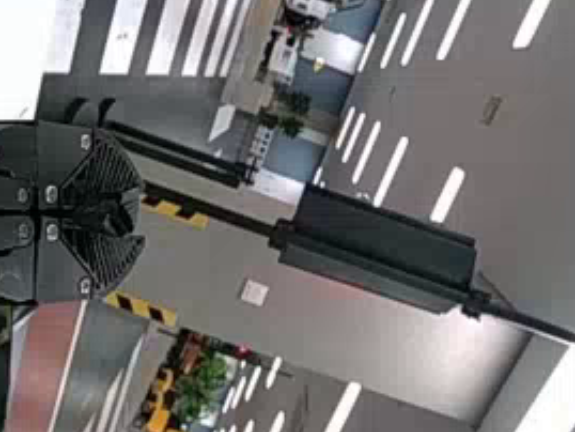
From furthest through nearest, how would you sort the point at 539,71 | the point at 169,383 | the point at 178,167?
the point at 169,383 → the point at 539,71 → the point at 178,167

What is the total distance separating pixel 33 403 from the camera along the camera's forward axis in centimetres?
304.6

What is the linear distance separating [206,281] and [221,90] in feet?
11.552

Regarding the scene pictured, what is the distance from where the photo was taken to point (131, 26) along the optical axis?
7.812 feet

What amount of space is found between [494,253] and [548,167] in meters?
0.660

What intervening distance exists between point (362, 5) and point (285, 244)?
8.613 meters

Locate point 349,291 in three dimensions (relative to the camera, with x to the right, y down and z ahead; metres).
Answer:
(0.322, 0.394, 2.407)

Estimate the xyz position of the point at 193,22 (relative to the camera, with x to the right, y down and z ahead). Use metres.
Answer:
(-0.696, -1.437, 3.405)

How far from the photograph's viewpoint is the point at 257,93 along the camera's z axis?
19.123 ft

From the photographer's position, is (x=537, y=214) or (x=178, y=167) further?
(x=537, y=214)

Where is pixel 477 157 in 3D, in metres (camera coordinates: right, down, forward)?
(1.632, -0.506, 3.955)

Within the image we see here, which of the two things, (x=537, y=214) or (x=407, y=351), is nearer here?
(x=407, y=351)

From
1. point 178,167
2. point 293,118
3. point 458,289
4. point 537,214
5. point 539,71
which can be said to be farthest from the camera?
point 293,118

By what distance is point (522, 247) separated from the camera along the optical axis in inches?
114.02

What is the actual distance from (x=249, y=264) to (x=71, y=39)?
128.9cm

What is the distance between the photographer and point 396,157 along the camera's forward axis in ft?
19.502

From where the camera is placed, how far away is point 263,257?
236.8 cm

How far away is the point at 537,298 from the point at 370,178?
14.247 feet

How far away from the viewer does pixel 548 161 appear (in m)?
2.943

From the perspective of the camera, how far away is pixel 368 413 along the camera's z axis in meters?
4.065

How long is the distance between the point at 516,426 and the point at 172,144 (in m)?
2.328

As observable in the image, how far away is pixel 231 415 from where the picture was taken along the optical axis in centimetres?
691.8
